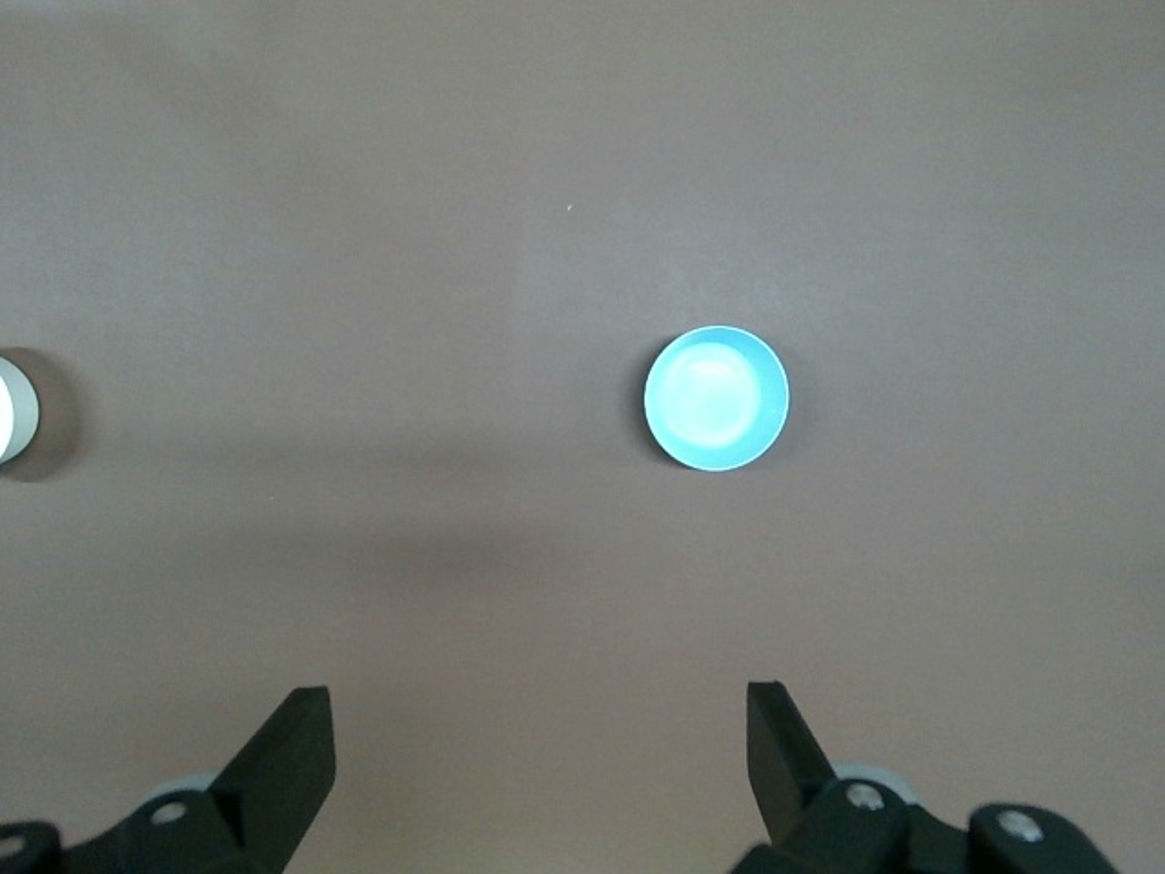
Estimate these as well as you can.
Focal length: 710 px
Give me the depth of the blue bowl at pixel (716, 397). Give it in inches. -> Looks like 24.6 in.
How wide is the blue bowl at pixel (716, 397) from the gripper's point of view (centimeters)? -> Around 12.5 cm, I'd say.
